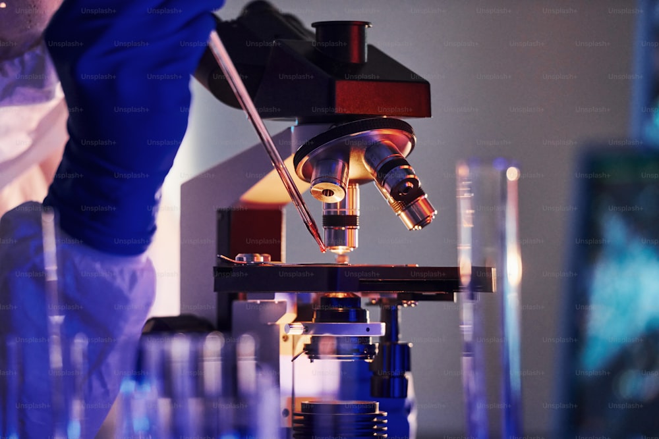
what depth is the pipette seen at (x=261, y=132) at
61.1 centimeters
